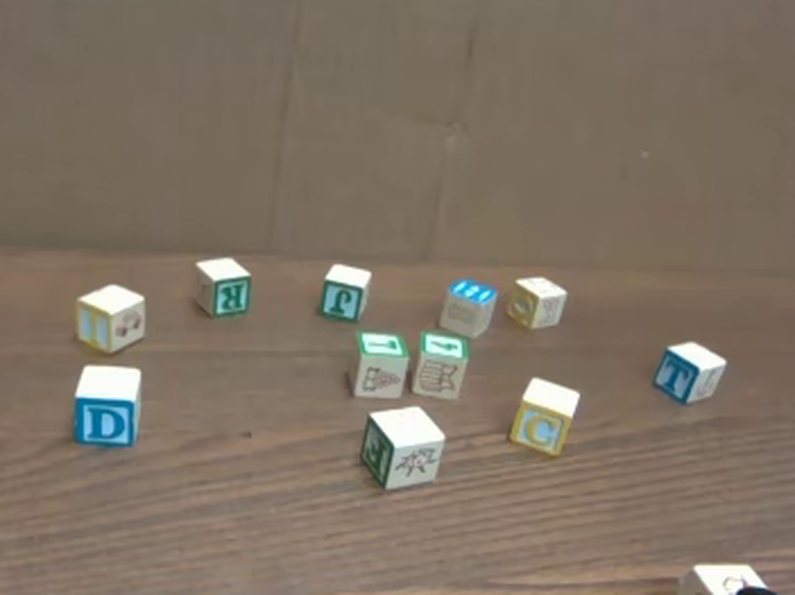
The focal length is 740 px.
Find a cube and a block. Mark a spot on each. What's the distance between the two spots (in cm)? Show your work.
Cube: at (109, 308), depth: about 44.7 cm
Block: at (402, 453), depth: about 37.3 cm
Offset across the image: about 18.7 cm
Depth offset = 44.7 - 37.3 = 7.4 cm
Total distance = sqrt(offset across the image^2 + depth offset^2) = sqrt(18.7^2 + 7.4^2) = 20.1 cm
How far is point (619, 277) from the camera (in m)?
0.714
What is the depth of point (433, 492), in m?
0.389
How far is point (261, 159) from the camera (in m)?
0.597
